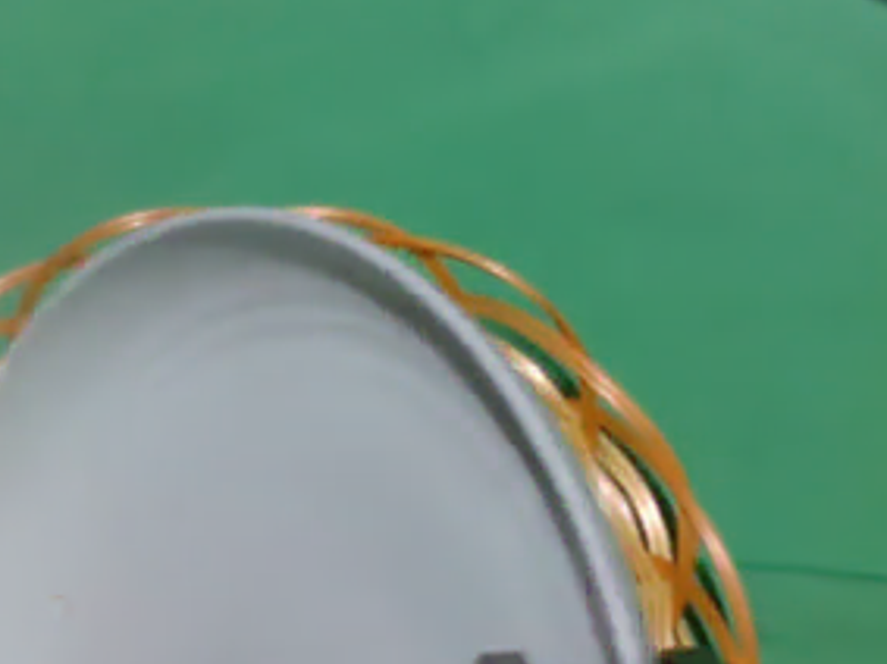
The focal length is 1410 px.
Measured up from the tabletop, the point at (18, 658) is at 110 mm.
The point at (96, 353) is 129 mm above the tabletop.
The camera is 342 mm above the tabletop.
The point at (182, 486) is 126 mm above the tabletop.
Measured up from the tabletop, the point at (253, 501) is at 131 mm.
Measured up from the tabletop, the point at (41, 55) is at 0 mm.
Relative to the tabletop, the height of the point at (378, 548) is 143 mm.
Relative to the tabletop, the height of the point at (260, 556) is 130 mm.
